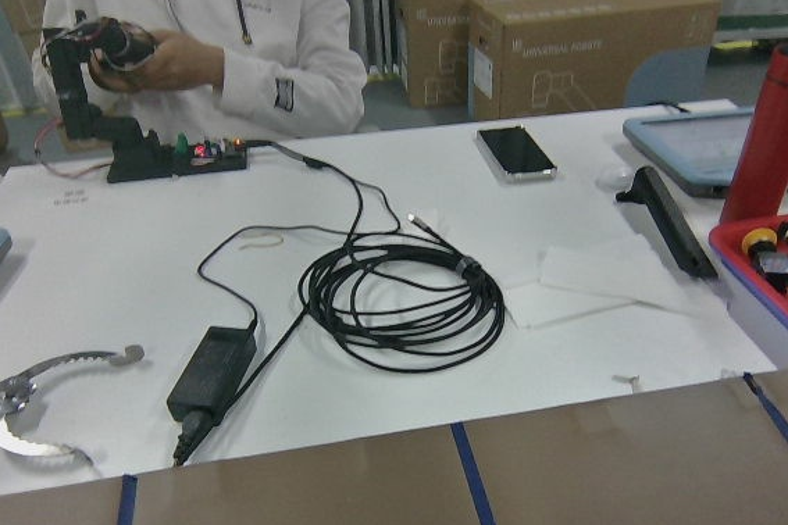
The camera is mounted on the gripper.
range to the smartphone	95.0 centimetres.
